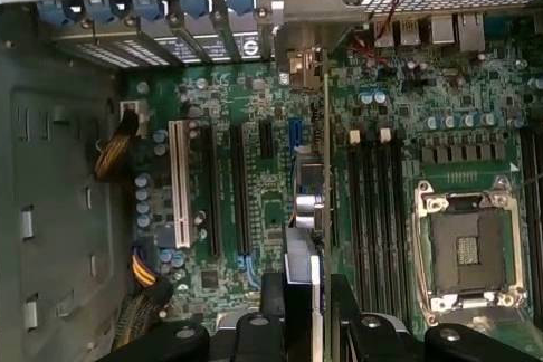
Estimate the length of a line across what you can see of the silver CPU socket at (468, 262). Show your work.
Physical size ≈ 8.1 cm
Endpoints: (464, 192), (472, 309)
Size in pixels = √((472 − 464)² + (309 − 192)²) = 117 px
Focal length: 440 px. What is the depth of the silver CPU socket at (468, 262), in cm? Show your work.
Distance = focal length × physical size ÷ size in pixels = 440 × 8.1 ÷ 117 = 30.5 cm
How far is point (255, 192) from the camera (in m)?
0.311
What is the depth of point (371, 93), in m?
0.311
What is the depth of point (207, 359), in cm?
8.9
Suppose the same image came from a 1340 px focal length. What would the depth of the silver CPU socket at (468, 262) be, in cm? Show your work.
Distance = focal length × physical size ÷ size in pixels = 1340 × 8.1 ÷ 117 = 92.8 cm
